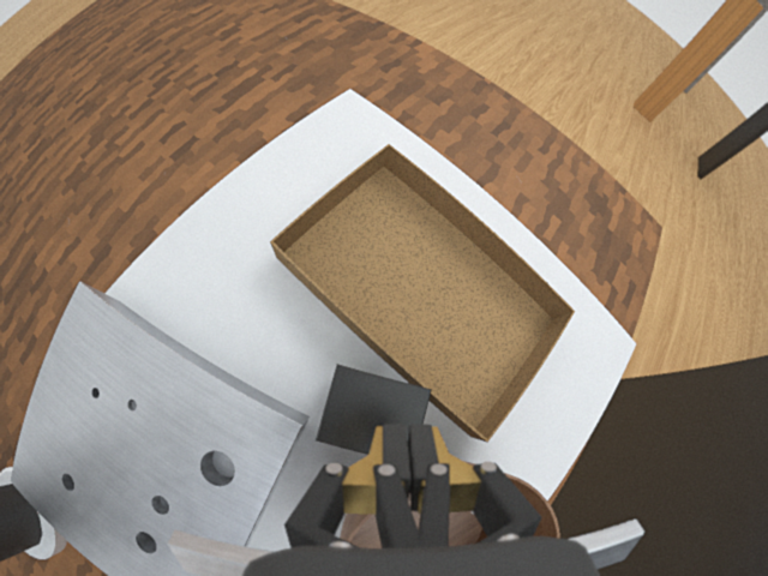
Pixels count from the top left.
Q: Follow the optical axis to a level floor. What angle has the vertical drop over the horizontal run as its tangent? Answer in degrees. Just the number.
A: 72
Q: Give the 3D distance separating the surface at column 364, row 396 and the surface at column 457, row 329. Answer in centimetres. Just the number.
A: 12.5
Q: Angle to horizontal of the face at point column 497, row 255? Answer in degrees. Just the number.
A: 89
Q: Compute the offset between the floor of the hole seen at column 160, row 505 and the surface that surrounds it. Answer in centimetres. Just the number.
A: 1.2
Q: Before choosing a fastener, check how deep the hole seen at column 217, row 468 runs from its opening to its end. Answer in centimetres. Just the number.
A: 2.2
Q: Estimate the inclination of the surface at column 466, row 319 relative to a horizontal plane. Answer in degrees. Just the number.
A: 0
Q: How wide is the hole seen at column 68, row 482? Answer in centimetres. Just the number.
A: 1.3
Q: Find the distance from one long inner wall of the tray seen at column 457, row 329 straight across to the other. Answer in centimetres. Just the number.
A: 12.1
